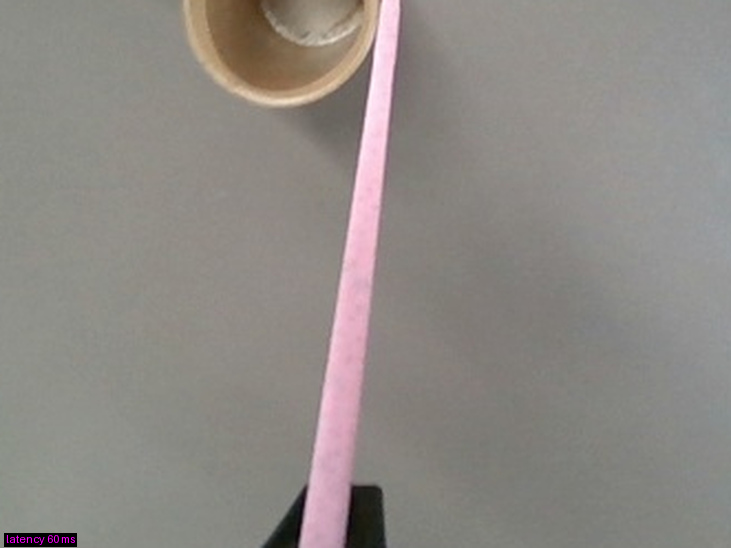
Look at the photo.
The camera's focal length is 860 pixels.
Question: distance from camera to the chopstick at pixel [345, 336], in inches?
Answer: 6.6 inches

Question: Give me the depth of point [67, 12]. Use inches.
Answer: 18.4 inches

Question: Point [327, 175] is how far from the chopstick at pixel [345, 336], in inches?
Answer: 13.1 inches

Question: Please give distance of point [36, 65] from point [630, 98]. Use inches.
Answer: 13.1 inches

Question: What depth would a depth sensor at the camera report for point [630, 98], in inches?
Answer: 18.3 inches

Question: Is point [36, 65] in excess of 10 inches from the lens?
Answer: yes

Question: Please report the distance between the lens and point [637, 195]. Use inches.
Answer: 19.1 inches

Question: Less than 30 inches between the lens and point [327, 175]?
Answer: yes

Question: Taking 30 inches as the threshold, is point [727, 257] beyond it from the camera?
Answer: no

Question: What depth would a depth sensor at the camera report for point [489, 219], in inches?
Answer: 19.6 inches

